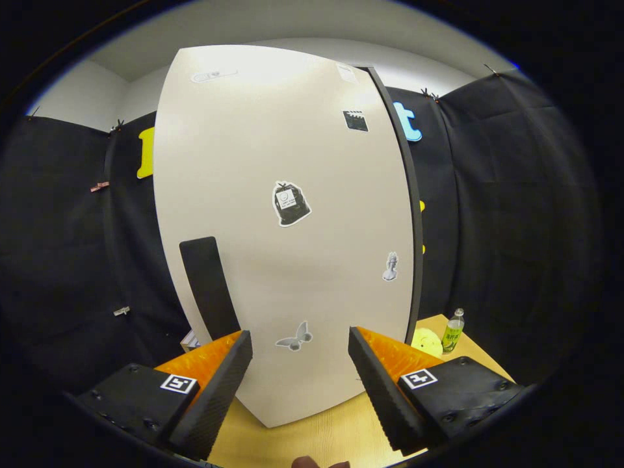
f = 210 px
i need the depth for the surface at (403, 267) 292 mm from the camera.
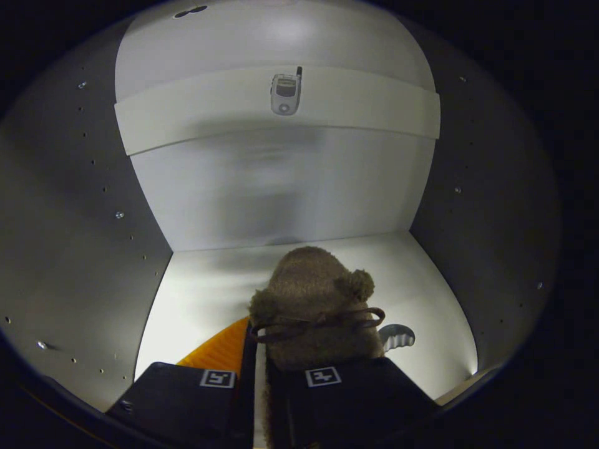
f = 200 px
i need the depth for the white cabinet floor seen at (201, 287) 197 mm from the camera.
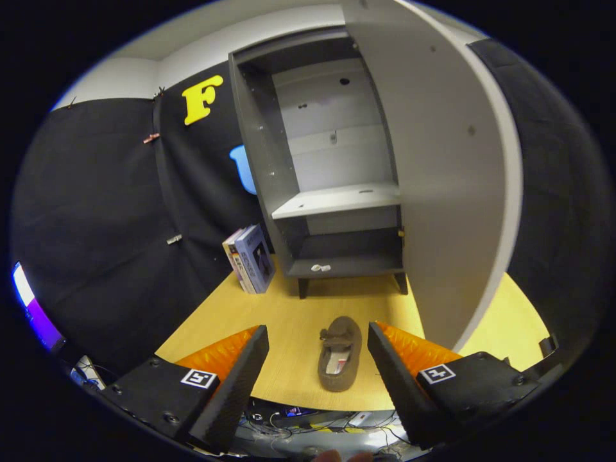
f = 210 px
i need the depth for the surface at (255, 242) 723 mm from the camera.
